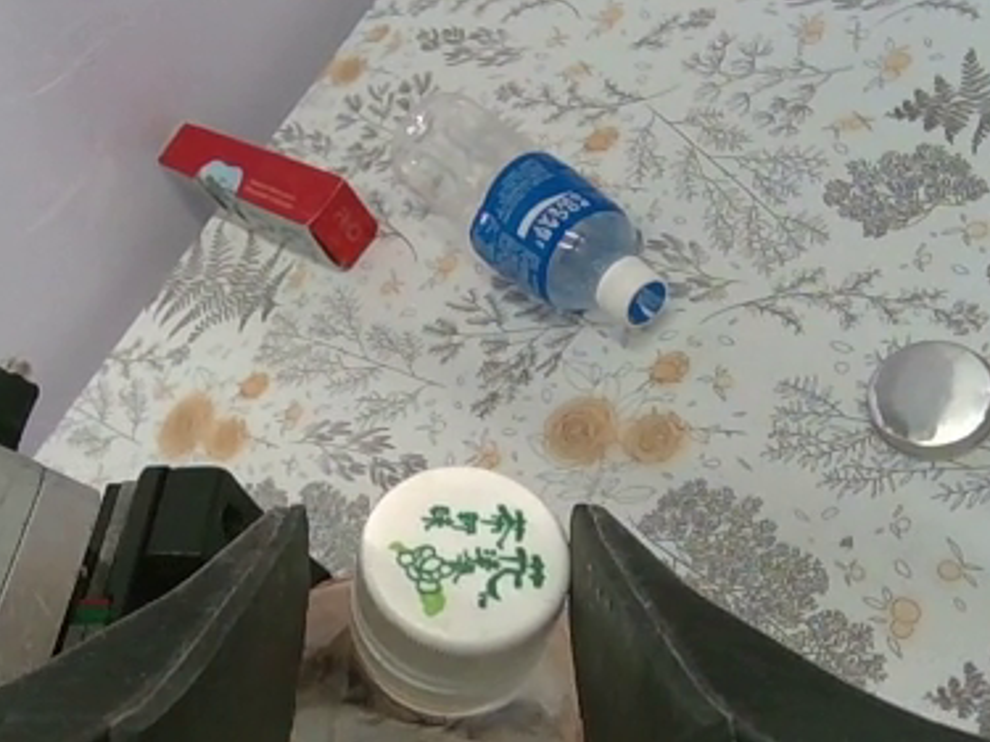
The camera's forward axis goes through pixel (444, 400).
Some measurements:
Q: position of the blue-labelled bottle wrt camera, x forward, y left, z up, units meters?
A: [0.532, -0.049, 0.090]
